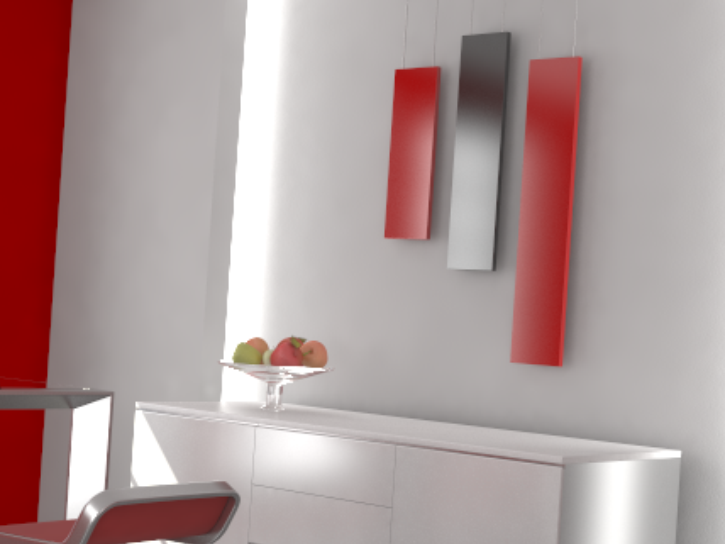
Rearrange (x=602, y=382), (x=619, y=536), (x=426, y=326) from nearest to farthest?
(x=619, y=536) < (x=602, y=382) < (x=426, y=326)

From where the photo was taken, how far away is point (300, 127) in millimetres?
5759

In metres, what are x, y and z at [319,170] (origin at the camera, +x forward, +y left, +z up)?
(5.67, 0.16, 0.38)

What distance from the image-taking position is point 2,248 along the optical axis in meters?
6.23

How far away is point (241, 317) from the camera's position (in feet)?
19.4

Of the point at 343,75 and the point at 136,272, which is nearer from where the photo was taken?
the point at 343,75

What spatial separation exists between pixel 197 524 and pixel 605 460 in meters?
1.37

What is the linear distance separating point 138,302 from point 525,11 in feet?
6.53

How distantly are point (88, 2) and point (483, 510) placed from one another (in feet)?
10.4

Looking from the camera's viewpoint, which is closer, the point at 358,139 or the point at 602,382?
the point at 602,382

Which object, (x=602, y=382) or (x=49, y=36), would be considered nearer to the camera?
(x=602, y=382)

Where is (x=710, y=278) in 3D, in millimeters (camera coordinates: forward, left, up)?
(4480, -1054, -20)

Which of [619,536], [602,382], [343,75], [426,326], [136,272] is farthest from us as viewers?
[136,272]

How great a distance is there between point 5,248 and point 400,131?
1852mm

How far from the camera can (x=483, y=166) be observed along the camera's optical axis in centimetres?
505

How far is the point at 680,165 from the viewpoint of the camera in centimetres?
458

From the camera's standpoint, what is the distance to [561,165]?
482 centimetres

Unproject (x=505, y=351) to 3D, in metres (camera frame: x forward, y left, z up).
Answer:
(5.01, -0.48, -0.27)

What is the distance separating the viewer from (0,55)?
6198 millimetres

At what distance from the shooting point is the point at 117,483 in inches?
237

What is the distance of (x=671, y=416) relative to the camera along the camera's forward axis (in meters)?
4.54

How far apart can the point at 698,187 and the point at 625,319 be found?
480mm

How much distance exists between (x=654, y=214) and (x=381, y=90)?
4.20 feet
